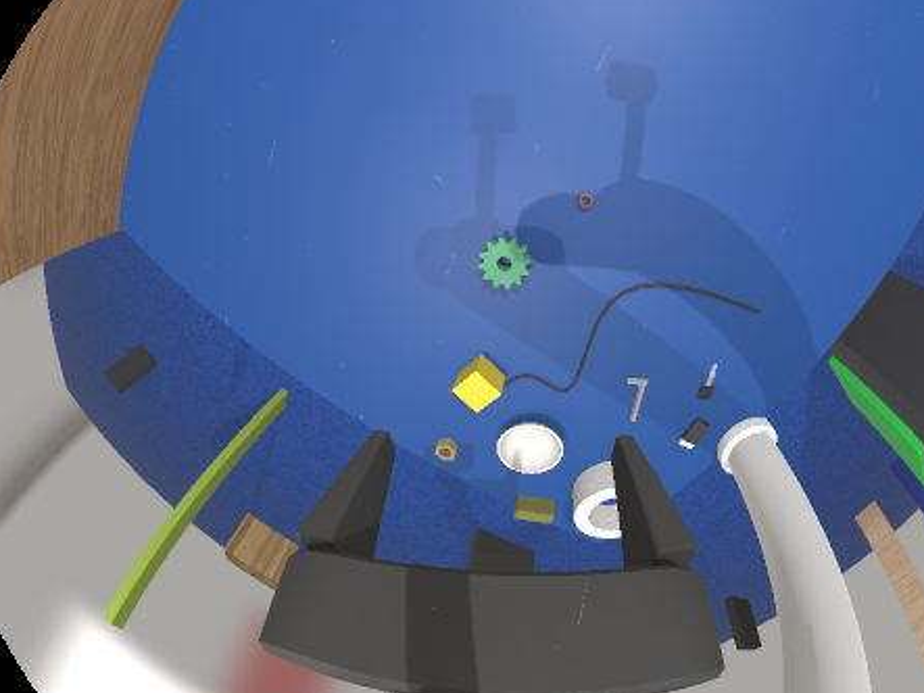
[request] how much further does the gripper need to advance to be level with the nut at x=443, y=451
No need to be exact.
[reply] 21 cm
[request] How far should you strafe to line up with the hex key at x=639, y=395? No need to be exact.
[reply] 14 cm to the right
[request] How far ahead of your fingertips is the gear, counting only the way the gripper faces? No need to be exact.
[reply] 22 cm
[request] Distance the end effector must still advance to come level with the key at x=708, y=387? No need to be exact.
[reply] 21 cm
